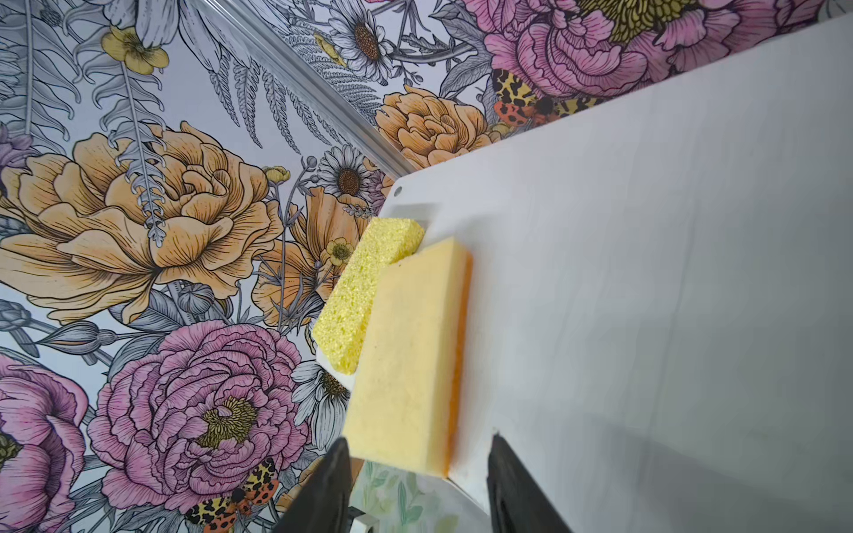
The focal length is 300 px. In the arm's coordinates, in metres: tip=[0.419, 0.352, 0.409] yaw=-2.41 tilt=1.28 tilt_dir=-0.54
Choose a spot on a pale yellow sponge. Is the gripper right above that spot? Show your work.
Pale yellow sponge: pixel (392, 237)
Spot straight below the gripper: (497, 472)
Gap right in the picture ≈ -0.056 m
Gap up in the picture ≈ 0.159 m
Picture right, in the arm's axes = (cos(yaw), sin(yaw)) = (cos(-2.41), sin(-2.41)) = (-0.744, -0.668)
Picture up, in the arm's axes = (-sin(yaw), cos(yaw)) = (0.668, -0.744)
Move = gap right × picture right + gap up × picture up = -0.056 × (-0.744, -0.668) + 0.159 × (0.668, -0.744) = (0.148, -0.081) m
Goal = tip + move = (0.419, 0.352) + (0.148, -0.081) = (0.567, 0.271) m
Length of the move = √(0.148² + (-0.081)²) = 0.169 m
Lined up (within 0.02 m)? 0.169 ≥ 0.02, so no
